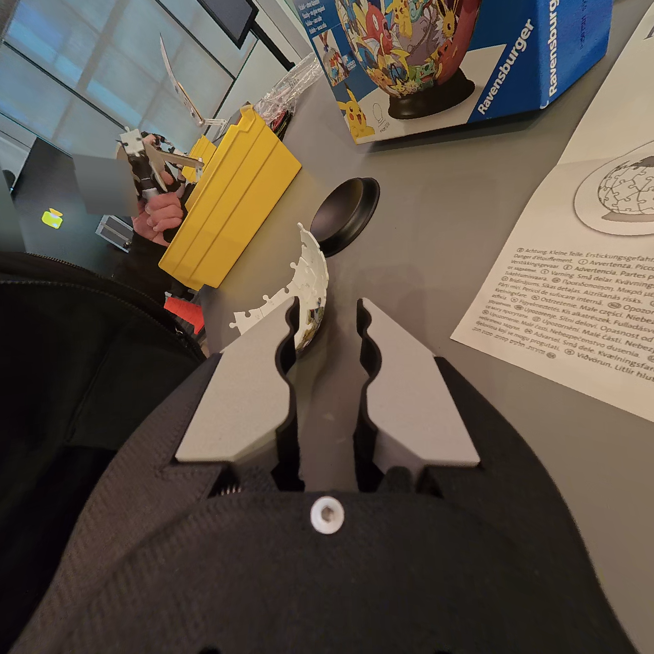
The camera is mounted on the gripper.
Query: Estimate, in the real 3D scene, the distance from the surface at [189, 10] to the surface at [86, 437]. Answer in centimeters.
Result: 542.3 centimeters
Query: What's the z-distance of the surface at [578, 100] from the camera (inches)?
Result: 5.8 inches
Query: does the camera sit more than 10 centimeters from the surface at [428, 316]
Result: Yep
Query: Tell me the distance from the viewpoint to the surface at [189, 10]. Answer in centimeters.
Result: 345.7 centimeters
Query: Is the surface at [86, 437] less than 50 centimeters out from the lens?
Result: Yep
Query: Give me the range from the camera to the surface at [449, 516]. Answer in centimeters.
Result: 5.0 centimeters
